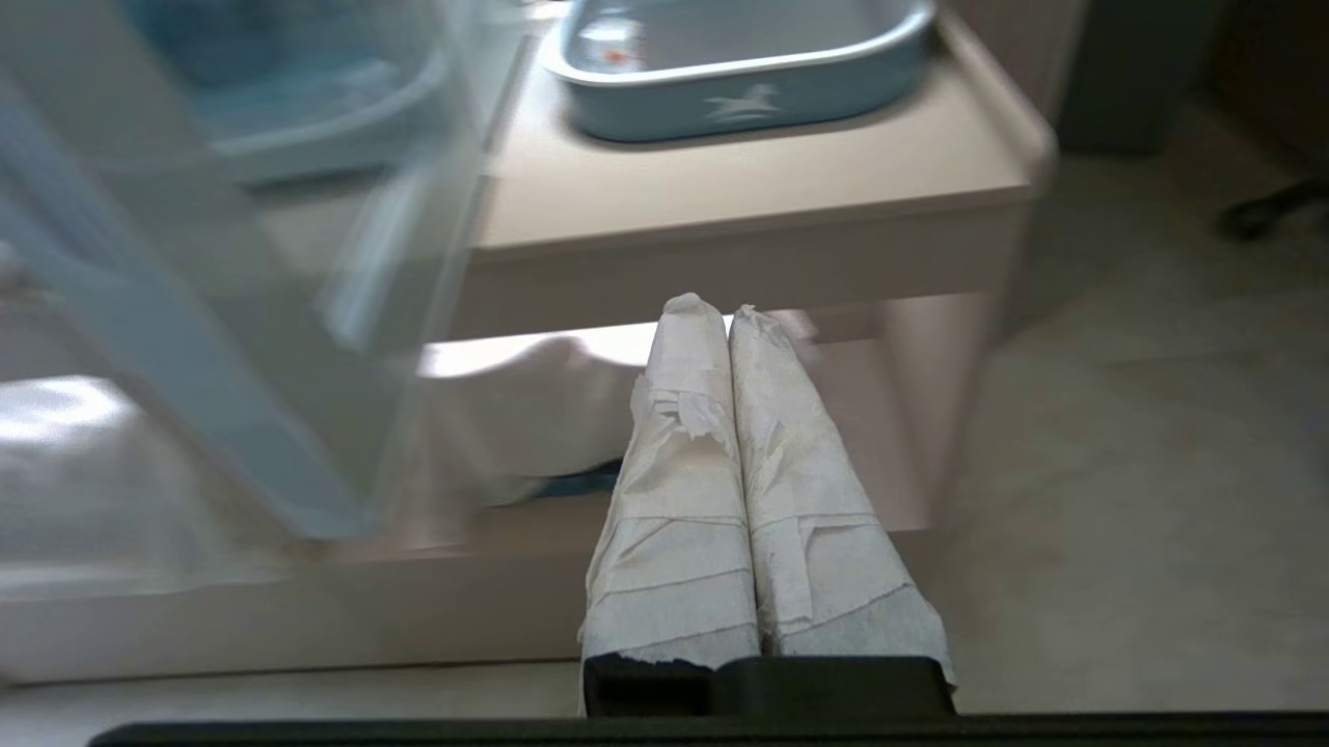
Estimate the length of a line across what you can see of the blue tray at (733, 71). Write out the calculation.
Real span ≈ 32.6 cm
Edges: (550, 71), (926, 71)
Span in pixels = 926 − 550 = 376 px
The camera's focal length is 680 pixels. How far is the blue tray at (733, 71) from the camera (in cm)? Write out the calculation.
Distance from the camera = focal length × real span / span in pixels = 680 × 32.6 / 376 = 59.0 cm
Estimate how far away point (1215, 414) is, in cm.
134.4
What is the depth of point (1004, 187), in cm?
48.2
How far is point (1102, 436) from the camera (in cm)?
134.1
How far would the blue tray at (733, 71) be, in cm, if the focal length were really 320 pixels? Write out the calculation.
Distance from the camera = focal length × real span / span in pixels = 320 × 32.6 / 376 = 27.7 cm
